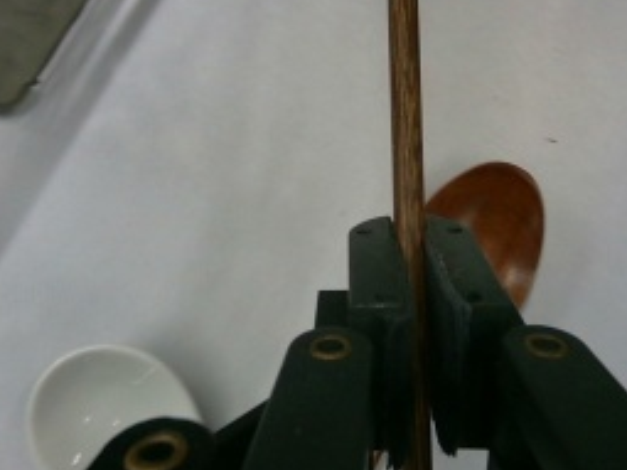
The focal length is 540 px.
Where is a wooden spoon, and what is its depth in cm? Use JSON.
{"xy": [490, 198], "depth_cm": 16.1}
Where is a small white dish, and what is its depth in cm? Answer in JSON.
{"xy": [106, 390], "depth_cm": 15.1}
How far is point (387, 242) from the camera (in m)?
0.10
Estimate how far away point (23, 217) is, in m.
0.18
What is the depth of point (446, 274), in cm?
8.4
